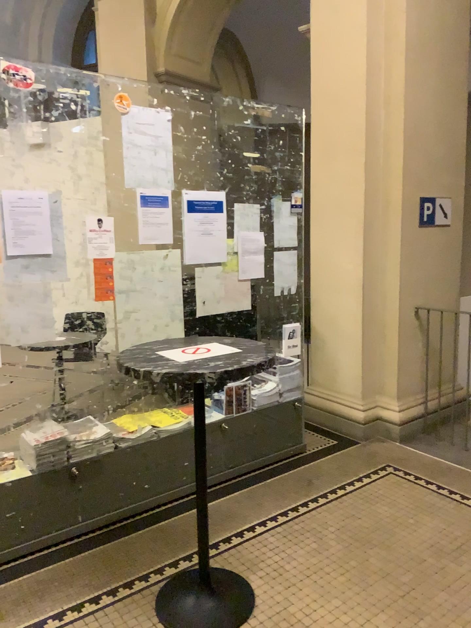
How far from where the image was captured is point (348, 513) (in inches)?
116

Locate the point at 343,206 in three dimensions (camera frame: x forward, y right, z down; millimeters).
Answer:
(3941, 825, -765)

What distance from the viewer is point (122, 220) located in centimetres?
278

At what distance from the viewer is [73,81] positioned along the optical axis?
256 cm

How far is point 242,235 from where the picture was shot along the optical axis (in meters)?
3.27

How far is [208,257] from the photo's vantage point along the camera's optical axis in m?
3.14

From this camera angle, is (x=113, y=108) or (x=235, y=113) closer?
(x=113, y=108)

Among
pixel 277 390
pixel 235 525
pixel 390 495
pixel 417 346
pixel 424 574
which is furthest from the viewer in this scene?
pixel 417 346

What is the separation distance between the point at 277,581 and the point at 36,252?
1.91 m

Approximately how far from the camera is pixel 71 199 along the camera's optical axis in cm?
260

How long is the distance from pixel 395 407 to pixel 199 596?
2296mm

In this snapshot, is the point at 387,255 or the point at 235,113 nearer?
the point at 235,113

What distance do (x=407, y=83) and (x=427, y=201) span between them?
0.87m

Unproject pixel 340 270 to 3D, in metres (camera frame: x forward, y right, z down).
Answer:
(4.04, 0.83, -0.29)

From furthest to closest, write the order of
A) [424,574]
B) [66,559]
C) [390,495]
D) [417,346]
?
[417,346], [390,495], [66,559], [424,574]

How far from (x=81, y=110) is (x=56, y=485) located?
1.92 m

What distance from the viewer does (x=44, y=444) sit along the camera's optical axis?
2.64m

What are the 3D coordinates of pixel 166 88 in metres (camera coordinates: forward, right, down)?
(2.85, -0.37, -1.20)

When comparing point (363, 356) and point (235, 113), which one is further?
point (363, 356)

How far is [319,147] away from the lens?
4059 millimetres

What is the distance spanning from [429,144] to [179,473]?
299 cm

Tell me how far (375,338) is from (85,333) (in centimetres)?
224

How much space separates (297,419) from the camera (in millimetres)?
3742
